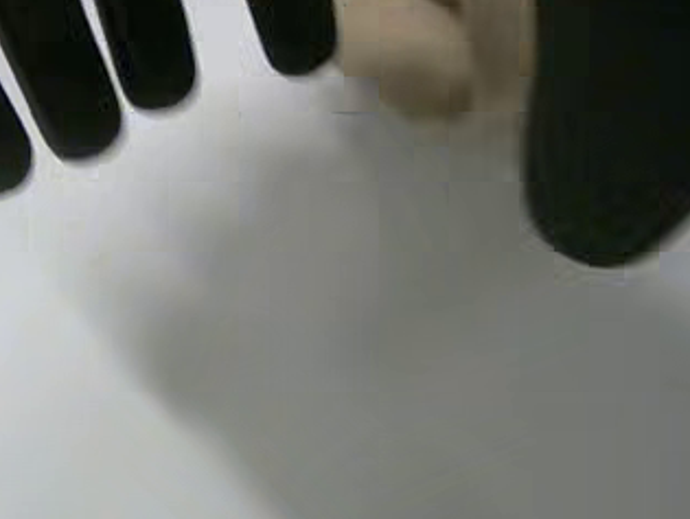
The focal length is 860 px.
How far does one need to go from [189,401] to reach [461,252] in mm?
66

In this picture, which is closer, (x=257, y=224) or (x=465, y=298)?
(x=465, y=298)

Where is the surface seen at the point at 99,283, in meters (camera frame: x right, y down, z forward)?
(-0.065, 0.006, 0.224)

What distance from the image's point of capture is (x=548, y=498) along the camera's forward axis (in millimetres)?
130

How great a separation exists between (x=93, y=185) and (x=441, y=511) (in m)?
0.161

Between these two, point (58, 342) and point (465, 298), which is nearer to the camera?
point (465, 298)

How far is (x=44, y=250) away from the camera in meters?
0.251

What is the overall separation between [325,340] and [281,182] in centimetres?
5.0

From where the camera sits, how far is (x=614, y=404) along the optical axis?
0.132 meters

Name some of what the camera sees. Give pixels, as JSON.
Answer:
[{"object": "hem", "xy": [401, 22]}]

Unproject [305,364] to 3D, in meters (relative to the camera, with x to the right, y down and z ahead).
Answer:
(-0.008, 0.020, 0.169)

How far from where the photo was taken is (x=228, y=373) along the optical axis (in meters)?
0.179

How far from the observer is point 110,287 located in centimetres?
22.0

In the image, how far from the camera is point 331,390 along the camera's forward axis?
0.162 meters

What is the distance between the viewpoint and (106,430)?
0.192 m

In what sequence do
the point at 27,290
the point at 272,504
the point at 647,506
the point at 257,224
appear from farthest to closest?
the point at 27,290, the point at 257,224, the point at 272,504, the point at 647,506

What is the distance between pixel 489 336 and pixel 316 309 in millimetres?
40

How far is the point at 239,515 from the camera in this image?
0.159 meters
